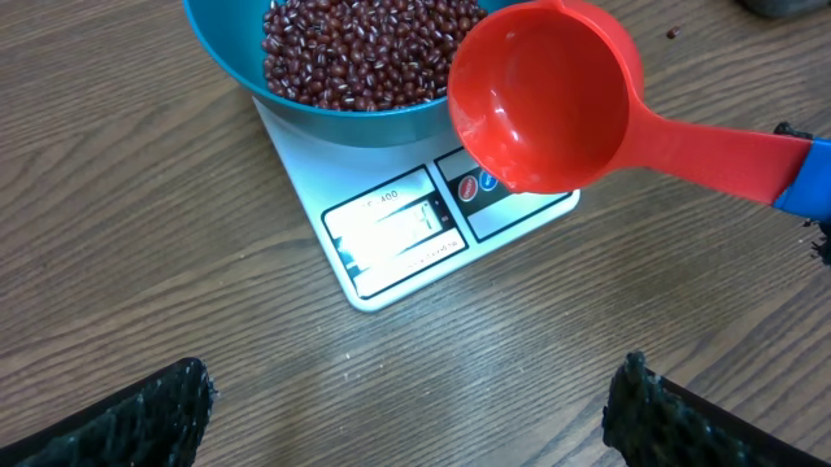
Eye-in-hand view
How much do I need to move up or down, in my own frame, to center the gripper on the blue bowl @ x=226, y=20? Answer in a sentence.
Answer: The TCP, moving up or down in the tool frame to center on the blue bowl @ x=226, y=20, needs to go 7.7 centimeters up.
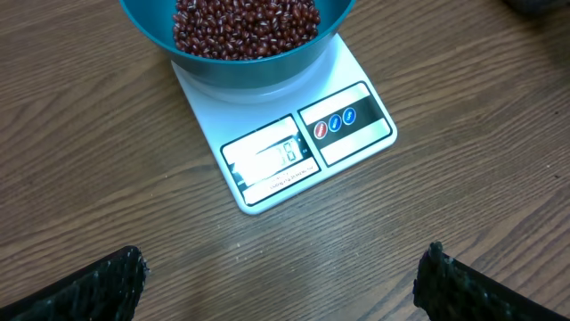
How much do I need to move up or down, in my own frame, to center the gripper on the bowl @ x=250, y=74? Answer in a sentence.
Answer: The TCP, moving up or down in the tool frame to center on the bowl @ x=250, y=74, needs to go 4.0 centimeters up.
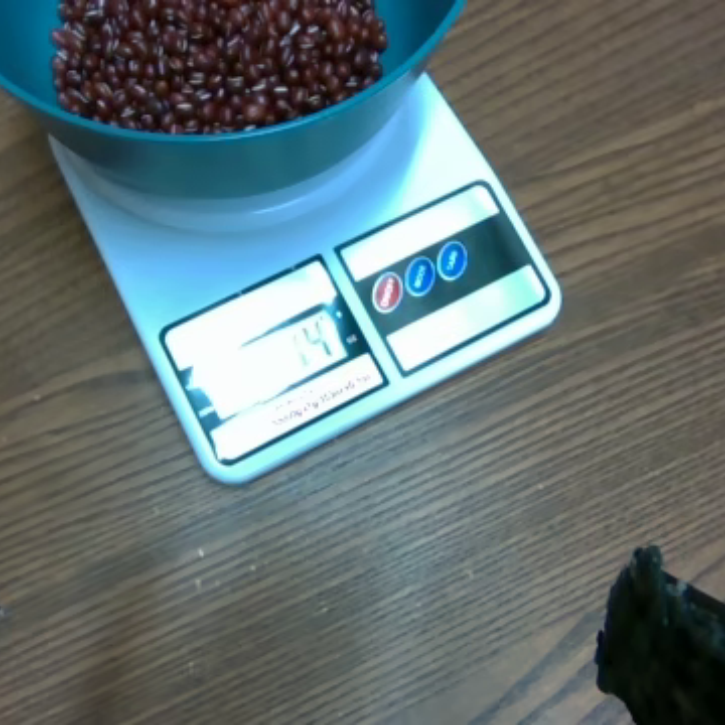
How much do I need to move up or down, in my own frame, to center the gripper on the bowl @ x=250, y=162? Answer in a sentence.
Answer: The TCP, moving up or down in the tool frame to center on the bowl @ x=250, y=162, needs to go 4.2 centimeters up.
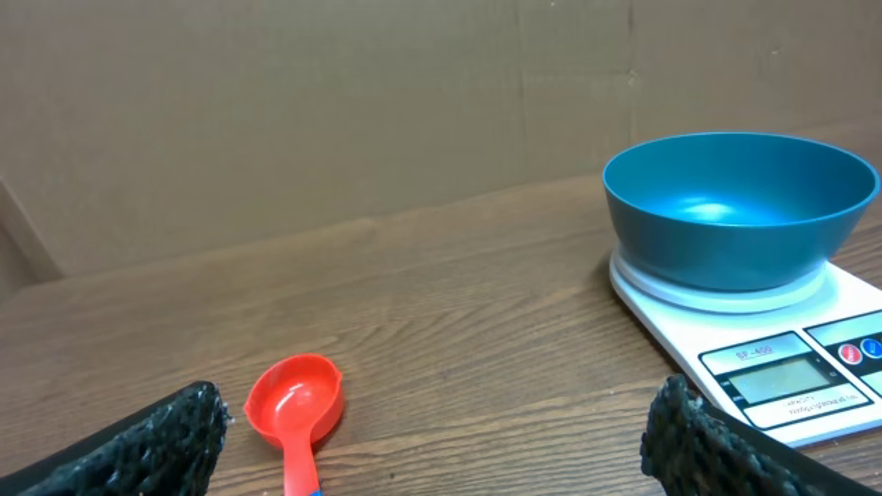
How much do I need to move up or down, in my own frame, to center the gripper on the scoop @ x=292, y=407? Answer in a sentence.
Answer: The TCP, moving up or down in the tool frame to center on the scoop @ x=292, y=407, needs to go 16.5 centimeters down.
